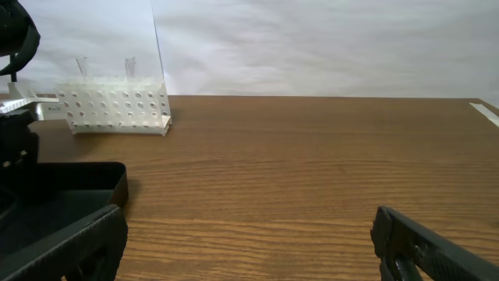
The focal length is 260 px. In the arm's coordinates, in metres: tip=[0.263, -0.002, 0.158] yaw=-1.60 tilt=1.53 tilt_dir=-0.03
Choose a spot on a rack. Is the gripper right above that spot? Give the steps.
Rack: pixel (118, 111)
Spot straight below the gripper: below the picture
Offset right in the picture ≈ -0.237 m
Offset up in the picture ≈ 0.341 m
Picture right, in the arm's axes = (cos(yaw), sin(yaw)) = (cos(-1.60), sin(-1.60)) = (-0.029, -1.000)
Picture up, in the arm's axes = (-sin(yaw), cos(yaw)) = (1.000, -0.029)
Move = offset right × picture right + offset up × picture up = -0.237 × (-0.029, -1.000) + 0.341 × (1.000, -0.029) = (0.348, 0.227) m
Target = tip + move = (0.263, -0.002) + (0.348, 0.227) = (0.611, 0.225) m
Length of the move = √(0.348² + 0.227²) = 0.415 m
Lined up (within 0.02 m)? 0.415 ≥ 0.02, so no
